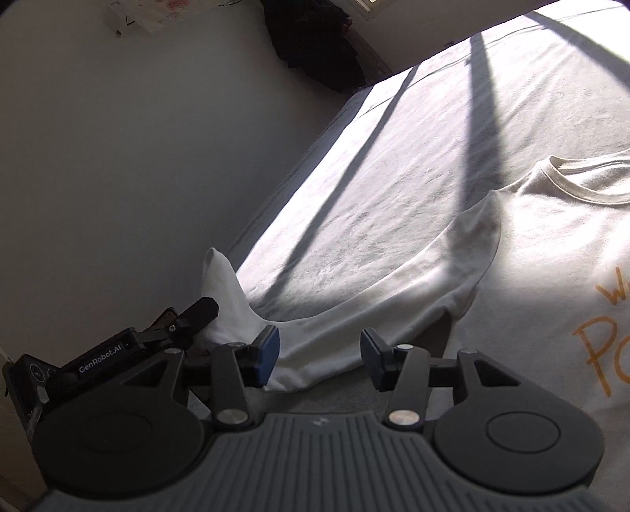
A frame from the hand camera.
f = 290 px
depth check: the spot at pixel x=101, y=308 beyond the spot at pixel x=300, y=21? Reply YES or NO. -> NO
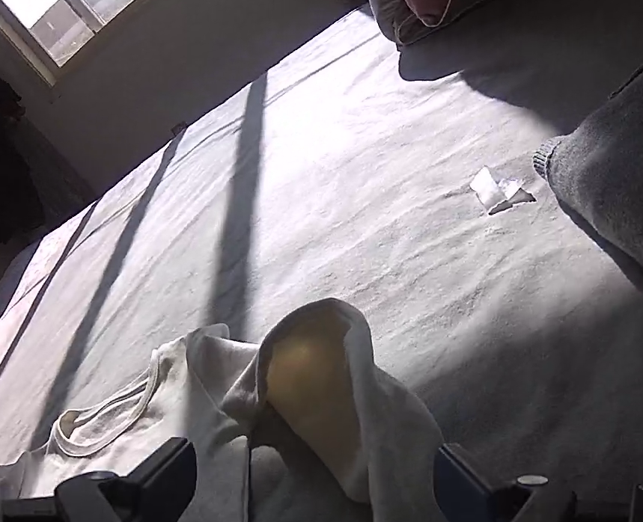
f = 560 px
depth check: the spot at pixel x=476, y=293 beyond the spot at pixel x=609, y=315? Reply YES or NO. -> YES
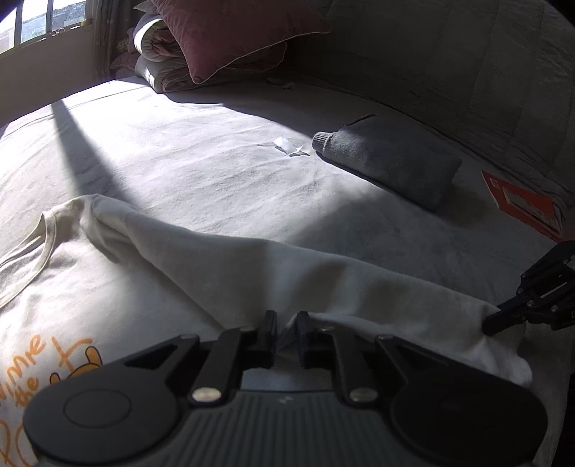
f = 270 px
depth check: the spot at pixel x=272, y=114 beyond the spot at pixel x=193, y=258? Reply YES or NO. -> YES
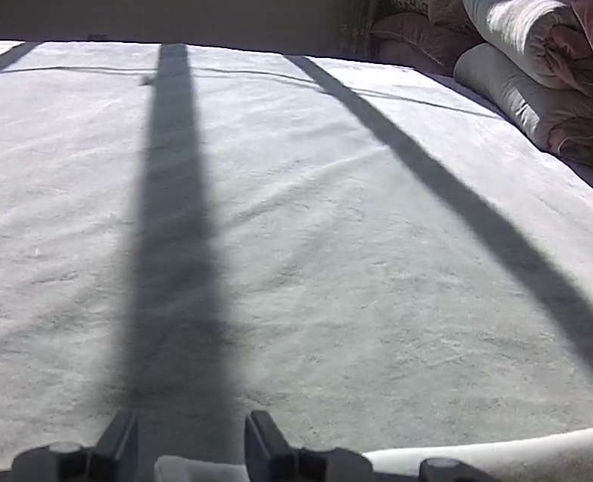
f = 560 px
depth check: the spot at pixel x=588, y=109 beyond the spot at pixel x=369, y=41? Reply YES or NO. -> NO
